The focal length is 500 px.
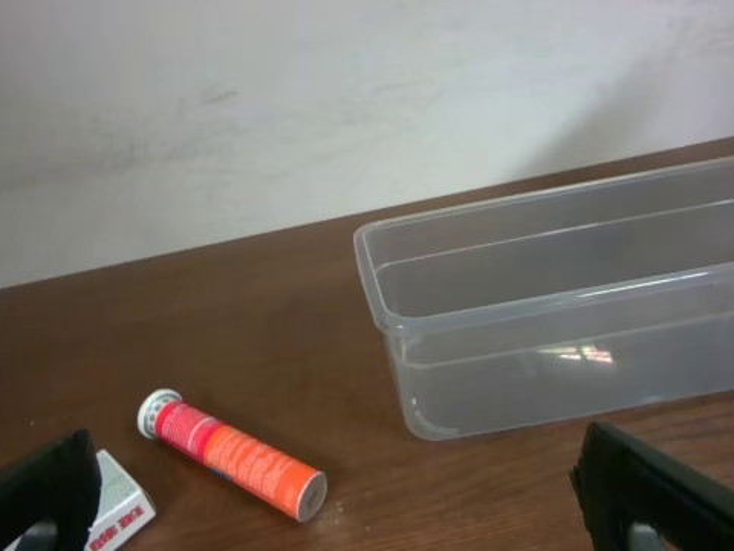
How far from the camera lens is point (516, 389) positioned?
0.286 metres

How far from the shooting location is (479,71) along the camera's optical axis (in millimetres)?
582

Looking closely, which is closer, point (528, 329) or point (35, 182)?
point (528, 329)

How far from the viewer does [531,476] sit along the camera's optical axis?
276 millimetres

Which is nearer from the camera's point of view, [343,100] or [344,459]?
[344,459]

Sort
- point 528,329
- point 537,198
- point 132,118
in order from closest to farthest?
point 528,329
point 537,198
point 132,118

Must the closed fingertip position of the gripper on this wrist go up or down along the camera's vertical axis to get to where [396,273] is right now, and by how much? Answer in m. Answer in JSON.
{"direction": "up", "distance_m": 0.036}

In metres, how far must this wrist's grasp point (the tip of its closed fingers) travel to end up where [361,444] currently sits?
0.227

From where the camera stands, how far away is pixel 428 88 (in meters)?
0.581

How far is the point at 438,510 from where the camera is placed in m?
0.265

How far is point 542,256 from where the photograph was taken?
36.0 cm

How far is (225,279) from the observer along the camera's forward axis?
1.732 feet

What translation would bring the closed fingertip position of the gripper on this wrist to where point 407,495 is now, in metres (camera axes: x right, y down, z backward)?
(0.028, 0.087, -0.180)

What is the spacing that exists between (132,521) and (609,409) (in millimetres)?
286

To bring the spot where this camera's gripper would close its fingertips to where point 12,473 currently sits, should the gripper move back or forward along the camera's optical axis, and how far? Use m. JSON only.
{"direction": "back", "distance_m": 0.024}

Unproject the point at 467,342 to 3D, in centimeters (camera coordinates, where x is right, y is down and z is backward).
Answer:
(5.2, 3.4, -26.1)

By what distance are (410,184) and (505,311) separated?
404 millimetres

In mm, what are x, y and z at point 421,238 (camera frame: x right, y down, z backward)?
(36, -25, -338)

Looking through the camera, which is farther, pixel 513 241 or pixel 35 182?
pixel 35 182

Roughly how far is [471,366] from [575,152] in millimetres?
484

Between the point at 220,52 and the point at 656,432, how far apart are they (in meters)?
0.516

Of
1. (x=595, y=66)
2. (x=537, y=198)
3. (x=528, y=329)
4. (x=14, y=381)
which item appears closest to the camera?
(x=528, y=329)

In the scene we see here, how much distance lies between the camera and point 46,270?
1.950ft

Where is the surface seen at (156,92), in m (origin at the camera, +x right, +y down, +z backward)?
(-0.229, -0.199, -0.529)

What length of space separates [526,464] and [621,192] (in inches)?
7.78

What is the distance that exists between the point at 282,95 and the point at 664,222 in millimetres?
398

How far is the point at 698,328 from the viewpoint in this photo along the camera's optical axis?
276mm
